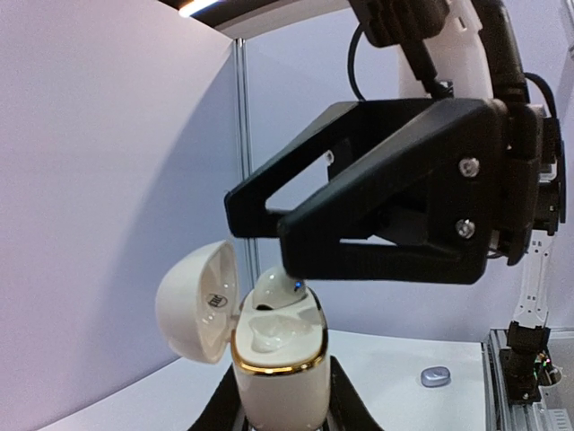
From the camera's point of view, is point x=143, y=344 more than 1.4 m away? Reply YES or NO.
NO
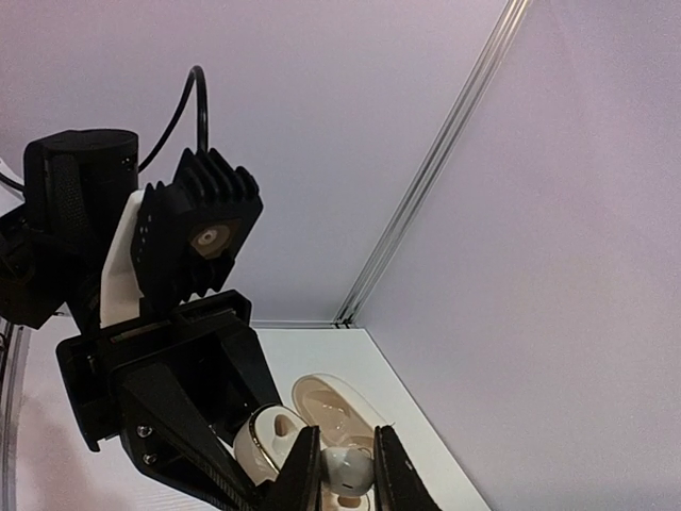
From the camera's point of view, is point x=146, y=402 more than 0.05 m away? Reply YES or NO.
YES
